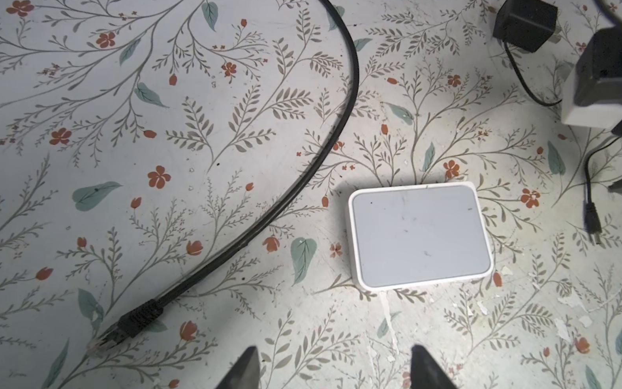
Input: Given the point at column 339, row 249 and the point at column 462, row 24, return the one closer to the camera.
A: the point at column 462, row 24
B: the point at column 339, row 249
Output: B
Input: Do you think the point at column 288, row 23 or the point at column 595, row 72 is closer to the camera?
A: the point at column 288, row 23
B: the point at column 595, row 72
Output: B
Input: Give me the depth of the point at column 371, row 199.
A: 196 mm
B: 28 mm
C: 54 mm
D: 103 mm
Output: A
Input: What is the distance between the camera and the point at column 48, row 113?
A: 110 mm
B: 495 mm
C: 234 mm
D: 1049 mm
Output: C
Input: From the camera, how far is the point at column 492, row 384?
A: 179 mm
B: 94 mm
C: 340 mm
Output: A
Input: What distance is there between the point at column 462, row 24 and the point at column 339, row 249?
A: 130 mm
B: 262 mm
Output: B
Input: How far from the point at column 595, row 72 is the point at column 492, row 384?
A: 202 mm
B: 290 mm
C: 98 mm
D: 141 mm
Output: A
